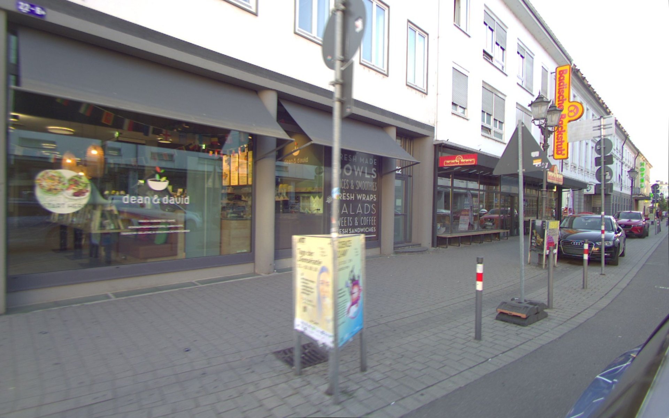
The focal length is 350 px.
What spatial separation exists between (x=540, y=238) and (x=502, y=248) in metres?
3.13

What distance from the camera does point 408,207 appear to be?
12310mm

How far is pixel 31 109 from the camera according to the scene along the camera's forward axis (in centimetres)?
582

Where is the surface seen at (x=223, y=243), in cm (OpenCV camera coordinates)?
(-400, 138, 1295)

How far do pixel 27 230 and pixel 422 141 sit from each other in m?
12.3

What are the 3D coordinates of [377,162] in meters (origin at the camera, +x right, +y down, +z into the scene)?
(1.46, -1.26, 10.64)

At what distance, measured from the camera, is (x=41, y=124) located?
6039 mm

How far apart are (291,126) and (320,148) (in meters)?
1.85

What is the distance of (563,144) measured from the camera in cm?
2171

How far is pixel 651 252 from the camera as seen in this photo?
40.3 feet

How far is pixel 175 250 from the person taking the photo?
1126cm

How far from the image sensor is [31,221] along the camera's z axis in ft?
32.2

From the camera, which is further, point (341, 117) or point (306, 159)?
point (306, 159)

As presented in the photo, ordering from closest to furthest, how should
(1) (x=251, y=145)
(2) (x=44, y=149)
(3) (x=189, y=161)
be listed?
(1) (x=251, y=145) < (2) (x=44, y=149) < (3) (x=189, y=161)

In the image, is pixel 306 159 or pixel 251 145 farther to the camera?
pixel 306 159

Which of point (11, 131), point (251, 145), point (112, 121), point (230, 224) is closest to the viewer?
point (11, 131)

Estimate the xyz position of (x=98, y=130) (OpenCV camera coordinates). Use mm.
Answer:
(-4456, -1373, 6640)

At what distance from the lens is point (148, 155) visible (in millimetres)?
22449

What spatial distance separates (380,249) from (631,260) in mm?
7622

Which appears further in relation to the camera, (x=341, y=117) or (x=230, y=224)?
(x=230, y=224)

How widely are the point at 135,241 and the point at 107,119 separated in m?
7.89

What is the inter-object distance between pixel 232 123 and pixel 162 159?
1975cm

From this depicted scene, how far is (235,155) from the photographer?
8.18m
